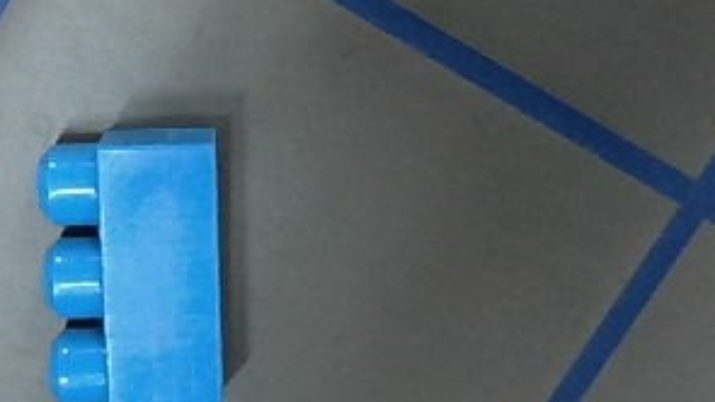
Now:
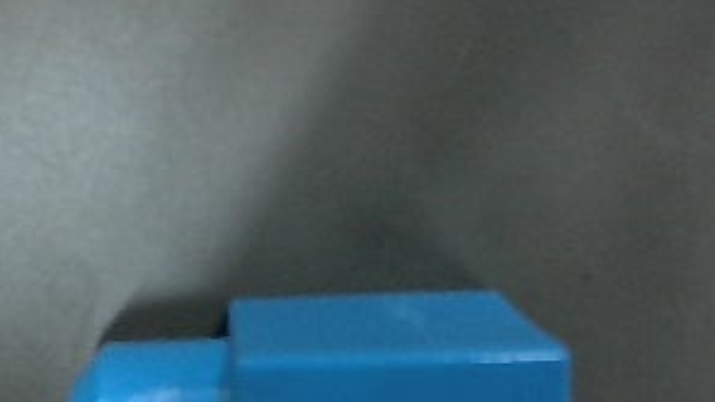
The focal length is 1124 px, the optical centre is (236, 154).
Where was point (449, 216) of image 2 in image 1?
[196, 96]
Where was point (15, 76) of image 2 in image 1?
[17, 38]
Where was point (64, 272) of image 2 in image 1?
[38, 118]
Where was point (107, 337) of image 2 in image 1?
[56, 145]
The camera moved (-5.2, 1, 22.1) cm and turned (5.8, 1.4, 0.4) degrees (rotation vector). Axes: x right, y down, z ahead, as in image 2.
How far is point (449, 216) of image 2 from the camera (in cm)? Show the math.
Same point in image 1: (196, 96)
Lens distortion: small
With the camera's turn undone = (196, 96) rotated by (-5.8, -1.4, -0.4) degrees = (168, 210)
Disparity in x = 168 - 449 = -281 px
Pixels from centre = 168 - 236 = -68 px
Depth = (focal length * move right - pixels from centre * move ahead) / disparity = (1124 * (-5.2) - (-68) * 22.1) / (-281) = (-5844.8 - (-1502.8)) / (-281) = -4342 / (-281) = 15.5 cm
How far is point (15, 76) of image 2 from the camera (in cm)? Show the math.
Same point in image 1: (17, 38)
Lens distortion: small
With the camera's turn undone = (17, 38) rotated by (-5.8, -1.4, -0.4) degrees = (-11, 154)
Disparity in y = 154 - 76 = 78 px
Pixels from centre = 154 - 154 = 0 px
Depth = (focal length * move down - pixels from centre * move ahead) / disparity = (1124 * 1 - 0 * 22.1) / 78 = (1124 - 0) / 78 = 1124 / 78 = 14.4 cm
